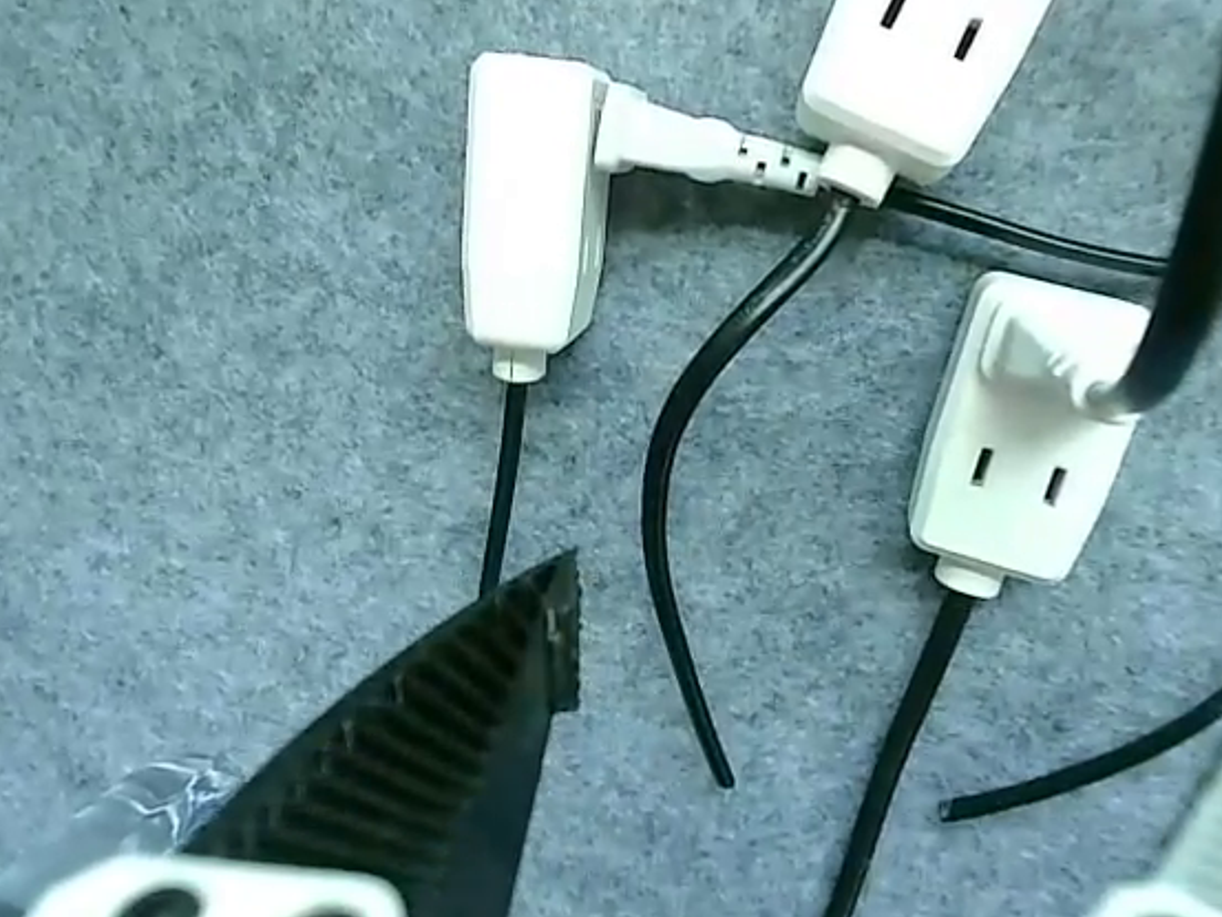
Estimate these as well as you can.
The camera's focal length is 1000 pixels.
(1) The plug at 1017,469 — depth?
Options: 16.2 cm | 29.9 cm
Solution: 16.2 cm
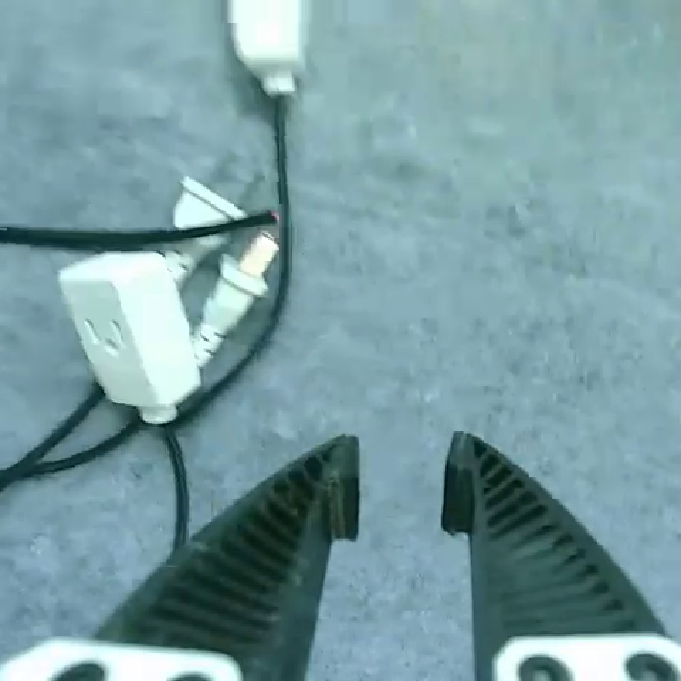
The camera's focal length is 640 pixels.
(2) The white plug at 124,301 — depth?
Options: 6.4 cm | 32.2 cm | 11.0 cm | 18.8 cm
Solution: 18.8 cm
